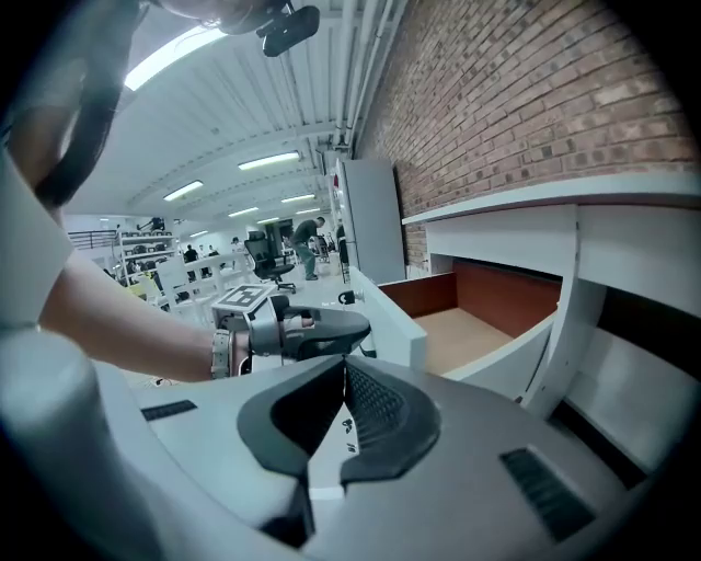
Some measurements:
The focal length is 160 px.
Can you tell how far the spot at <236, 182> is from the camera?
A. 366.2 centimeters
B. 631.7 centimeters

A.

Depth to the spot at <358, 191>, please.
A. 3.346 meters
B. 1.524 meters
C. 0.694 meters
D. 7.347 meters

B.

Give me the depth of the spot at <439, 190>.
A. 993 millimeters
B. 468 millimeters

A.

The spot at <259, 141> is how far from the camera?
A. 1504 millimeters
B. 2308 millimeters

B.

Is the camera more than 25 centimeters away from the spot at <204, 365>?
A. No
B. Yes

A.

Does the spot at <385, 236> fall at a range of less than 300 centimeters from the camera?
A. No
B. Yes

B.

